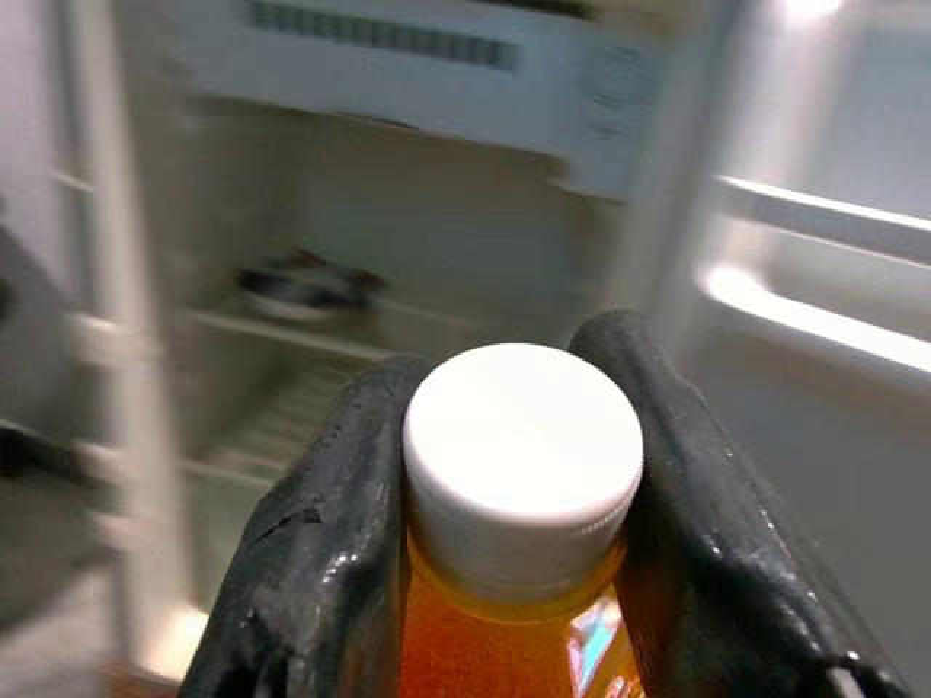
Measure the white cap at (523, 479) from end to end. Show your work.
Actual span ≈ 3.1 cm
Endpoints: (523, 343), (523, 599)
Span in the image = 599 − 343 = 256 px
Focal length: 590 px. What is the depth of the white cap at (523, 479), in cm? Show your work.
Distance = focal length × actual span ÷ span in the image = 590 × 3.1 ÷ 256 = 7.1 cm
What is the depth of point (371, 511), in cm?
6.0
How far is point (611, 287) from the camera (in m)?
0.366
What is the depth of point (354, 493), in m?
0.062
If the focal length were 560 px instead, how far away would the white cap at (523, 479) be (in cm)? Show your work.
Distance = focal length × actual span ÷ span in the image = 560 × 3.1 ÷ 256 = 6.8 cm
